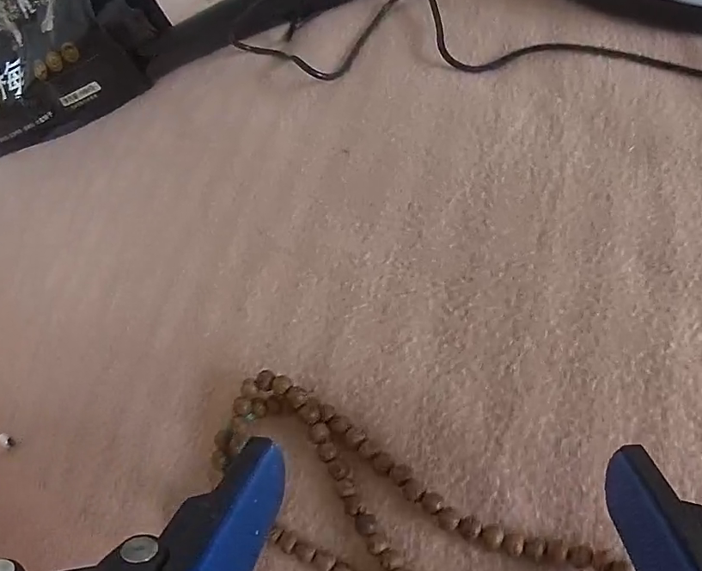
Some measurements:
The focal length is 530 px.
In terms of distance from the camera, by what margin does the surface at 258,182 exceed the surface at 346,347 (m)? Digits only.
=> 0.055
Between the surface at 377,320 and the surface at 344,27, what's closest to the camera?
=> surface at 377,320
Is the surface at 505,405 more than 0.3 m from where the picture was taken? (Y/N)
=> N
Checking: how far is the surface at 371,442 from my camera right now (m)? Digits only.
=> 0.152
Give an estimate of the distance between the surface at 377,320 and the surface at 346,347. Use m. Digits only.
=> 0.013
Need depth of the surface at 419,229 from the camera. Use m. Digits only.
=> 0.183
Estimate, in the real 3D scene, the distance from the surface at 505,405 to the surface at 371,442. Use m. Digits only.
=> 0.041
